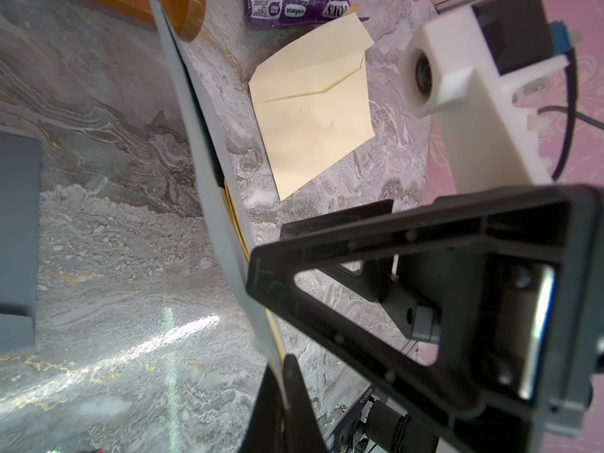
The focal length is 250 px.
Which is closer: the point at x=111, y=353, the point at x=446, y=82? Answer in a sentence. The point at x=446, y=82 is closer.
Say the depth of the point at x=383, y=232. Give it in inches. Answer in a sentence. The point at x=383, y=232 sits about 2.7 inches away.
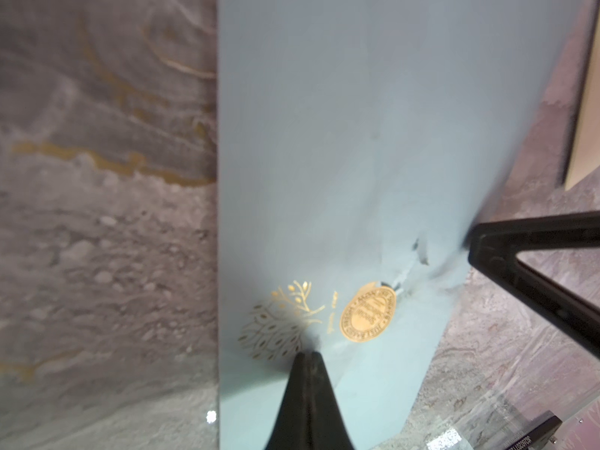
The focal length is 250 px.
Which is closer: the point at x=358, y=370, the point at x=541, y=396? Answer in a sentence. The point at x=358, y=370 is closer.
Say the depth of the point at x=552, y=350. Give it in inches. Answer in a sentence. The point at x=552, y=350 sits about 9.0 inches away.
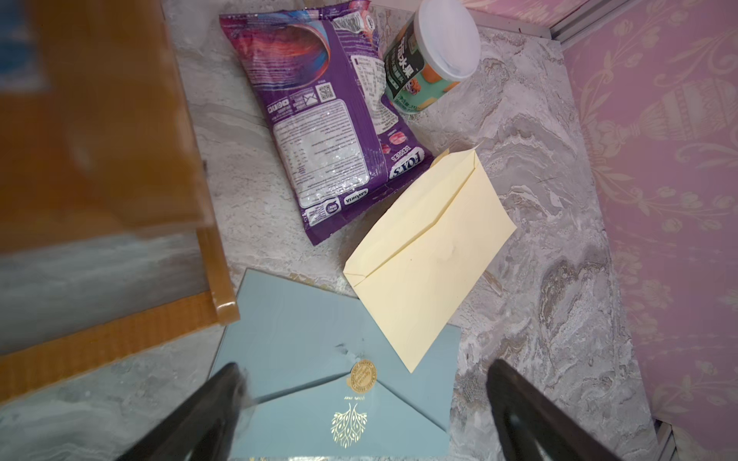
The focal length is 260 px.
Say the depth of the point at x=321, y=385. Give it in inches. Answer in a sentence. The point at x=321, y=385 sits about 8.0 inches away.
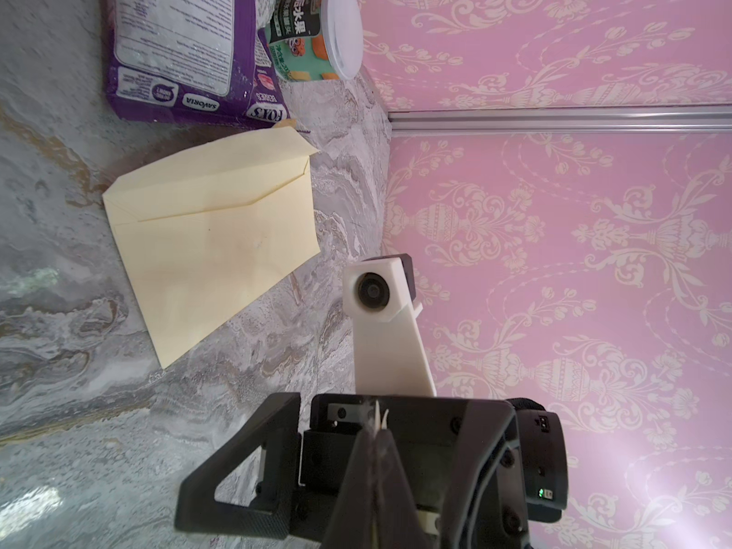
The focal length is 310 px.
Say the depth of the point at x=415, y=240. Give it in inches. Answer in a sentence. The point at x=415, y=240 sits about 27.8 inches away.
